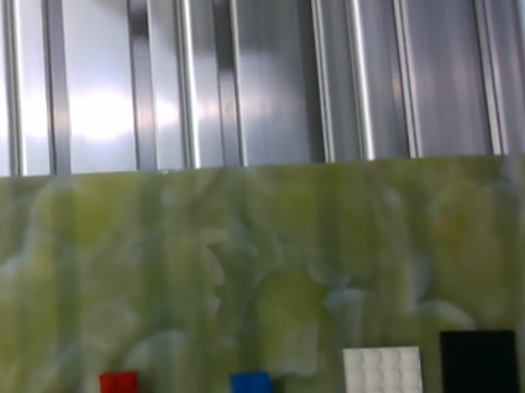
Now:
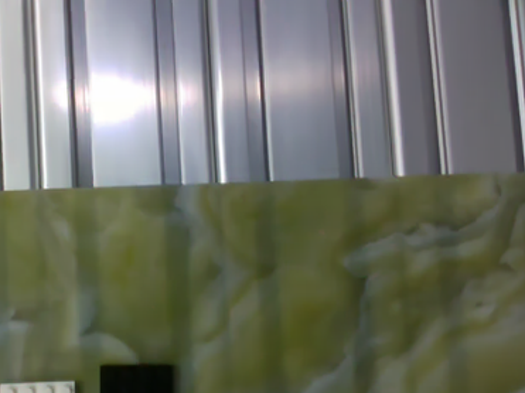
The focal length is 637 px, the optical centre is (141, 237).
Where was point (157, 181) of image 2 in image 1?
[482, 150]
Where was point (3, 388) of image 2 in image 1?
[348, 353]
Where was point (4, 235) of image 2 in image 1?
[336, 204]
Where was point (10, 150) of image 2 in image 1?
[336, 123]
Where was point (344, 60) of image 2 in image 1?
out of view
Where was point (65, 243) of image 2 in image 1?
[396, 212]
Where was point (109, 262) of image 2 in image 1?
[440, 230]
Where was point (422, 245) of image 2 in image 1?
out of view
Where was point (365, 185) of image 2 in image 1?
out of view
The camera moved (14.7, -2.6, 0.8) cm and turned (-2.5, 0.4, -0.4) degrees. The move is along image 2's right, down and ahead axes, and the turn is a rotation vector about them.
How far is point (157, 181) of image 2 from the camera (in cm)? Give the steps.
In image 1: (482, 150)
Lens distortion: small
With the camera's turn undone = (482, 150) rotated by (2.5, -0.4, 0.4) degrees = (479, 124)
Disparity in x = 479 - 157 = 322 px
Pixels from centre = 479 - 141 = 338 px
Depth = (focal length * move right - pixels from centre * move ahead) / disparity = (637 * 14.7 - 338 * 0.8) / 322 = (9363.9 - 270.4) / 322 = 9093.5 / 322 = 28.2 cm
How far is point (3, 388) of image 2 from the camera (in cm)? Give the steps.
In image 1: (348, 353)
Lens distortion: small
With the camera's turn undone = (348, 353) rotated by (2.5, -0.4, 0.4) degrees = (341, 326)
Disparity in x = 341 - 3 = 338 px
Pixels from centre = 341 - 141 = 200 px
Depth = (focal length * move right - pixels from centre * move ahead) / disparity = (637 * 14.7 - 200 * 0.8) / 338 = (9363.9 - 160) / 338 = 9203.9 / 338 = 27.2 cm
